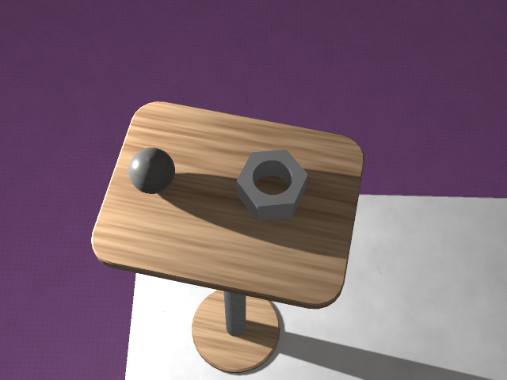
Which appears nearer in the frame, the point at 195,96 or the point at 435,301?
the point at 435,301

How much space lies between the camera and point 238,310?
0.650 meters

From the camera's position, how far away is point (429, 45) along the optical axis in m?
1.875

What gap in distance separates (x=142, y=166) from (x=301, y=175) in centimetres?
9.8

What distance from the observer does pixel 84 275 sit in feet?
5.162

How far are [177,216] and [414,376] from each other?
1.161 ft

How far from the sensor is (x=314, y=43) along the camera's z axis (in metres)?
1.874

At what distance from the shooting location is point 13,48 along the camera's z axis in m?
1.855

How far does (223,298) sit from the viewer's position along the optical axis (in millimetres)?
736

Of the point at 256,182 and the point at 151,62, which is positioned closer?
the point at 256,182

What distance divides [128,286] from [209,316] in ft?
2.849

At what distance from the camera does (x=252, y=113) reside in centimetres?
177.2

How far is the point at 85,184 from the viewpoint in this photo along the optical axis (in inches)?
65.99

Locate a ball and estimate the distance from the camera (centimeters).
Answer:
(151, 170), 45.3 centimeters

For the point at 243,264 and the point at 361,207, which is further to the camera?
the point at 361,207

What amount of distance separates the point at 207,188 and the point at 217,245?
41mm

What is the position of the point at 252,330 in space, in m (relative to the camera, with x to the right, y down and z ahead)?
(-0.001, 0.137, 0.720)

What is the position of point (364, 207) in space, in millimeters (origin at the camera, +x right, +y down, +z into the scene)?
(119, 19, 794)
